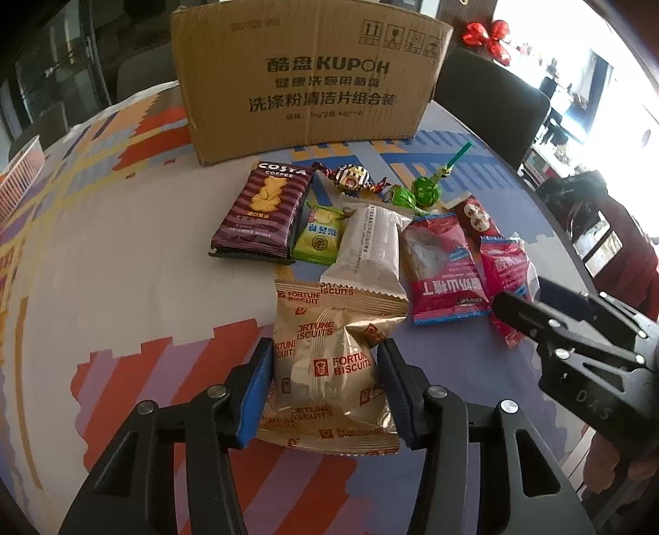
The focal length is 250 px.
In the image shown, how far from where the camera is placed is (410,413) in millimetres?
69

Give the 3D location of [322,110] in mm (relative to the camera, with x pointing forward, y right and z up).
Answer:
(185, -3, 148)

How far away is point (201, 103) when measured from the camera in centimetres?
14.0

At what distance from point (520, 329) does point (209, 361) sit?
6.81 inches

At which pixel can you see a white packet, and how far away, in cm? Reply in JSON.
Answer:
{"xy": [369, 251], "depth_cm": 13.6}

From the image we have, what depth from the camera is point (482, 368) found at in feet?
0.431

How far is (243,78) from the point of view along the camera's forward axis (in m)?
0.135

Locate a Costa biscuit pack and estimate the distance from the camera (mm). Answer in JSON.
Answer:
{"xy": [264, 214], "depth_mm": 148}

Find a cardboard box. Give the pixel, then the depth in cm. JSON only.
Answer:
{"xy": [305, 78], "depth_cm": 15.2}

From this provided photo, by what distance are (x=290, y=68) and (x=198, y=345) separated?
202 millimetres

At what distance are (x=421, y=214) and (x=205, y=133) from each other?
0.607 ft

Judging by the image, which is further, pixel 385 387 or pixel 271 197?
pixel 271 197

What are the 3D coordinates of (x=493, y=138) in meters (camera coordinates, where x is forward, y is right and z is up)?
(0.496, 0.452, 0.383)

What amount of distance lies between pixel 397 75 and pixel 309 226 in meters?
0.166

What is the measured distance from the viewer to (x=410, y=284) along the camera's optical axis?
15.0 cm

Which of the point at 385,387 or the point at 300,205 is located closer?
the point at 385,387

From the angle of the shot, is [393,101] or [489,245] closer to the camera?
[489,245]

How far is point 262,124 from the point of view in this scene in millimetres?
181

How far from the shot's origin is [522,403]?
11.8cm

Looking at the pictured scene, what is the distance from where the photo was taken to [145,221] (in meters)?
0.165
